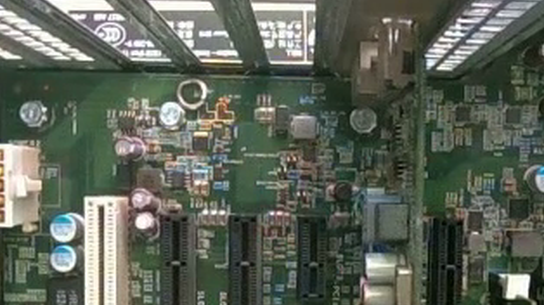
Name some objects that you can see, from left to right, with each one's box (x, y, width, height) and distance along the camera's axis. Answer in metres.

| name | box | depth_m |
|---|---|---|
| blue silver capacitor | [49, 213, 36, 31] | 0.202 |
| blue silver capacitor | [49, 244, 34, 30] | 0.203 |
| black RAM slot | [296, 215, 31, 87] | 0.211 |

